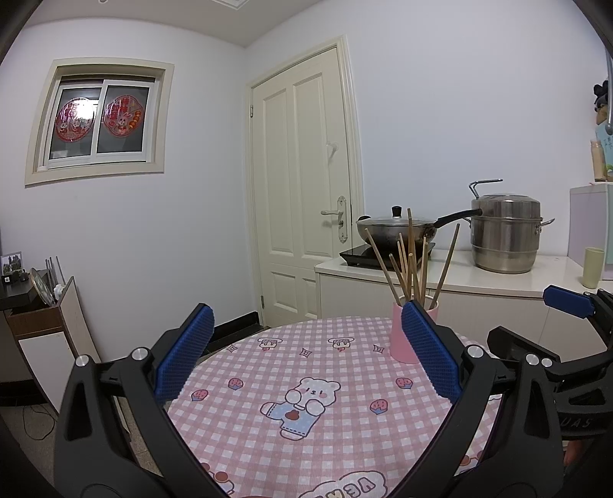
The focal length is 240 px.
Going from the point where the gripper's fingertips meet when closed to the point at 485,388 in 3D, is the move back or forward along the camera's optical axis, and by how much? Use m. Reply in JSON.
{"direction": "back", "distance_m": 0.085}

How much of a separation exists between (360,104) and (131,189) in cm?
145.3

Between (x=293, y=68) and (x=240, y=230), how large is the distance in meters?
1.293

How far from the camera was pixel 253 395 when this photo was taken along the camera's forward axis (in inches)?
11.90

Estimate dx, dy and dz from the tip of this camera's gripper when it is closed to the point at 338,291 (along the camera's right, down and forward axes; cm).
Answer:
(9.9, 15.1, 64.6)

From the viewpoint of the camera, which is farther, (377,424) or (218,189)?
(218,189)

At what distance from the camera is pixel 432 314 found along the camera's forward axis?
0.339m

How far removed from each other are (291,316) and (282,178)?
0.998 m

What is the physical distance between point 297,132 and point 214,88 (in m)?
0.852

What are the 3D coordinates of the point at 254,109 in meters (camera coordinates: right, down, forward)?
(-0.430, -1.010, 1.661)

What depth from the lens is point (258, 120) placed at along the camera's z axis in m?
1.651

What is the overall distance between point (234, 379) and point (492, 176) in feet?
3.751

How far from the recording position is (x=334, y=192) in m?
1.319

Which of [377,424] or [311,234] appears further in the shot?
[311,234]

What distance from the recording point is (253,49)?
1.604 metres

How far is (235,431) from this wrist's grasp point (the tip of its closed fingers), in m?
0.260

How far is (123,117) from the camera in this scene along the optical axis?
1.090 meters

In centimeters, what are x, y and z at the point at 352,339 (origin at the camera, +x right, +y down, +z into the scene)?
(9.2, 21.8, 46.0)

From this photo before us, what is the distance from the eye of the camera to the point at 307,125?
1374 millimetres

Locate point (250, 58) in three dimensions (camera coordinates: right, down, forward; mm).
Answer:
(-519, -1599, 1636)

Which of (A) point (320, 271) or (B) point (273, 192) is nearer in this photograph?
(A) point (320, 271)

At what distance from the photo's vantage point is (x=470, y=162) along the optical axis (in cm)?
83.6

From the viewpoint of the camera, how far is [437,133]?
0.907 m

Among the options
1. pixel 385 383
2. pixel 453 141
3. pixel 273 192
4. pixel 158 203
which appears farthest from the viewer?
pixel 273 192

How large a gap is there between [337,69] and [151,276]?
5.735ft

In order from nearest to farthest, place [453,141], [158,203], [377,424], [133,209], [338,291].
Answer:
1. [377,424]
2. [338,291]
3. [453,141]
4. [133,209]
5. [158,203]

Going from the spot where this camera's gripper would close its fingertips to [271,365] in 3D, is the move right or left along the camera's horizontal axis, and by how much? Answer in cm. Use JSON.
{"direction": "left", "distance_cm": 6.9}
